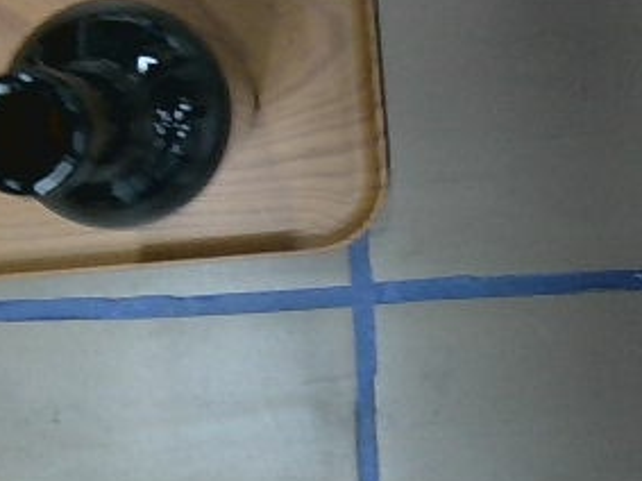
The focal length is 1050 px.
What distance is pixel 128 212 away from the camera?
313 mm

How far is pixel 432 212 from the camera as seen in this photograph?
47.6cm

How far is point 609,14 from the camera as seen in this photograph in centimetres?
46.1

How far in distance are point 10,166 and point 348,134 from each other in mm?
253

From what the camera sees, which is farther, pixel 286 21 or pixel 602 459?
pixel 602 459

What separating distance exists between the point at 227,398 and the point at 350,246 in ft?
0.302

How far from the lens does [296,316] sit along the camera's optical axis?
19.07 inches

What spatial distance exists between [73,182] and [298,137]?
0.235 m

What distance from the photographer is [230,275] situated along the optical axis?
0.482 m

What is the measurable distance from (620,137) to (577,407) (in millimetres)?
124

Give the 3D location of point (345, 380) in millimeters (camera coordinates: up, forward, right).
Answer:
(-65, 489, 11)

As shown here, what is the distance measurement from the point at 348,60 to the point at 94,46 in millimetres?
174

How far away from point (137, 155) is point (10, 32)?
21.0cm

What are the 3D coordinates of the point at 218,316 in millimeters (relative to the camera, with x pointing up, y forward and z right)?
(-35, 485, -48)

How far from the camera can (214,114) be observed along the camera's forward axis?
0.320 m

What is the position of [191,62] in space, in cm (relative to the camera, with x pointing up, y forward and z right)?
(5.4, 31.6, -3.9)

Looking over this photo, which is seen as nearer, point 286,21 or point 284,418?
point 286,21

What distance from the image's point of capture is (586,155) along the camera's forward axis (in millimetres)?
471

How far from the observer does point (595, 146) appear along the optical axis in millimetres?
470

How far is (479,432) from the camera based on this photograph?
492mm
